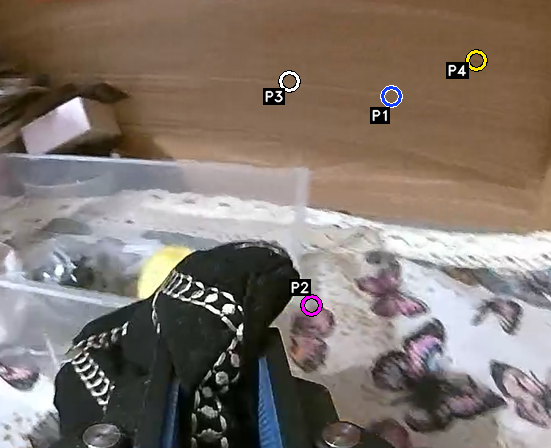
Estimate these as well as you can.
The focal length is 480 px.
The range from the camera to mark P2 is 0.327 meters.
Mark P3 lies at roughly 0.438 meters from the camera.
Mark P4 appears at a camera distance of 0.401 meters.
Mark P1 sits 0.431 meters from the camera.
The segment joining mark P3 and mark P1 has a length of 0.097 meters.
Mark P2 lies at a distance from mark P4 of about 0.271 meters.
